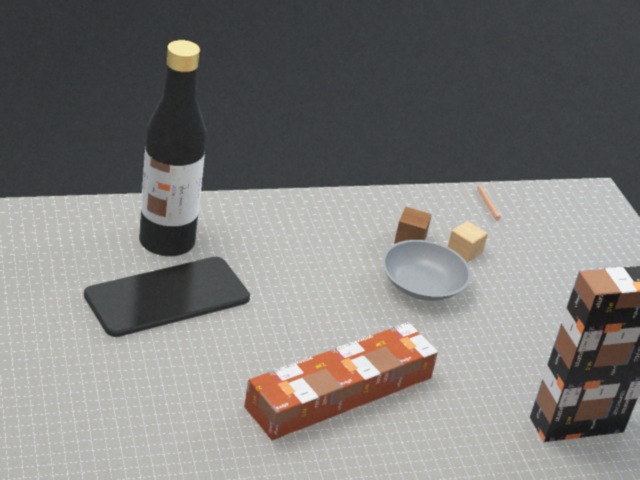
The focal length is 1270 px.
The phone seen at (165, 296) to the box seen at (339, 380), how far? -> Looks like 21 centimeters.
Tell me the distance between the camera and pixel (6, 471). -> Roughly 107 centimeters from the viewpoint.
For this image, is the box seen at (339, 380) less than 57 centimeters away from the camera? -> Nope.
What's the camera's distance to the bottle seen at (174, 159)? -> The depth is 125 centimeters.
What distance separates the phone seen at (165, 296) from the camera? -> It's 126 centimeters away.
What depth does the camera see pixel (523, 165) at? -> It's 300 centimeters away.
How far does the camera sit from pixel (489, 204)? -> Maybe 148 centimeters.
